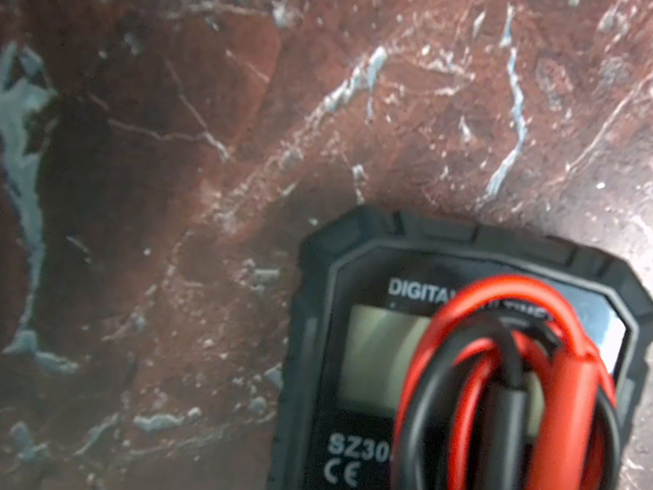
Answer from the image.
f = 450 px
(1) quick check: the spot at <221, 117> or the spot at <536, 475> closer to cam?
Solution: The spot at <536, 475>.
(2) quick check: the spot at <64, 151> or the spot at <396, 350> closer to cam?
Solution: The spot at <396, 350>.
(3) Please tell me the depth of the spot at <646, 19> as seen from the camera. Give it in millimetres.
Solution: 89 mm.
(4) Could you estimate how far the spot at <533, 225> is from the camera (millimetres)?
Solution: 97 mm.
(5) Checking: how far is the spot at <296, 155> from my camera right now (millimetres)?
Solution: 105 mm.
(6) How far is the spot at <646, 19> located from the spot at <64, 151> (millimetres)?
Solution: 129 mm.
